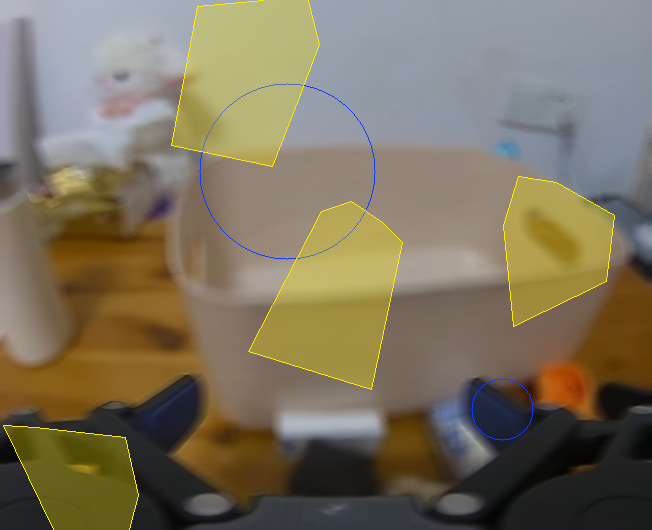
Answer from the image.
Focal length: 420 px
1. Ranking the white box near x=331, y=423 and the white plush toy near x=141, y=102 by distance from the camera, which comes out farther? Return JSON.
{"result": "white plush toy"}
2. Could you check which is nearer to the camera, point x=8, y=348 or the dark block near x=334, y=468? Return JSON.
{"result": "dark block near x=334, y=468"}
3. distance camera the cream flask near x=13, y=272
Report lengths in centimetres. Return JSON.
{"result_cm": 24}
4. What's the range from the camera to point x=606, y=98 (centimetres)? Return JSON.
{"result_cm": 64}
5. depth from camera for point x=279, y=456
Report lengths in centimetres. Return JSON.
{"result_cm": 24}
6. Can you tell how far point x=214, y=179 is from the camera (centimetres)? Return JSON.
{"result_cm": 33}
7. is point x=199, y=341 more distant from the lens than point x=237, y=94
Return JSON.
{"result": false}
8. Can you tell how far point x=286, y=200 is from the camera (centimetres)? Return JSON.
{"result_cm": 36}
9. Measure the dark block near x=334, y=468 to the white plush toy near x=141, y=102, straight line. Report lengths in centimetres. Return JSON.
{"result_cm": 48}
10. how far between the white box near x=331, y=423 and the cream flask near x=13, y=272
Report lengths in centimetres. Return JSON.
{"result_cm": 24}
